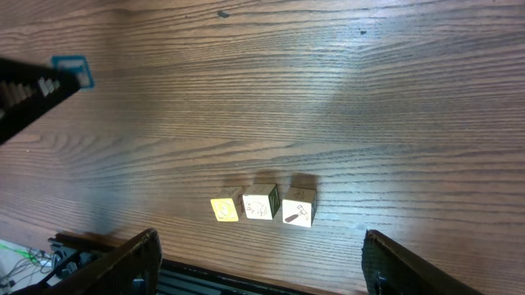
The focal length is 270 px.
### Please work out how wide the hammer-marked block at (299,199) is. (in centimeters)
about 3.3 centimeters

